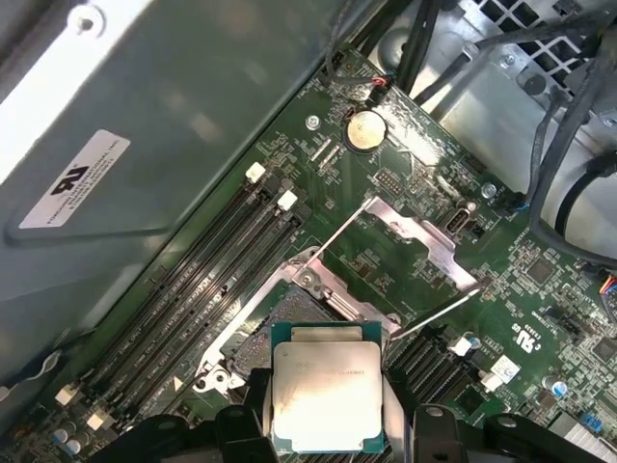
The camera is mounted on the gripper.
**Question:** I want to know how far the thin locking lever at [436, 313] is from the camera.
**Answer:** About 204 mm

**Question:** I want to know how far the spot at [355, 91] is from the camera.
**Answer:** About 202 mm

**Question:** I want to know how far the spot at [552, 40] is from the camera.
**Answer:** About 186 mm

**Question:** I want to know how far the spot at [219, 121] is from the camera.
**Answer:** About 144 mm

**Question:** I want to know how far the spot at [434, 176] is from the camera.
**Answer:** About 205 mm

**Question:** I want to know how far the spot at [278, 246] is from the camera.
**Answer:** About 200 mm

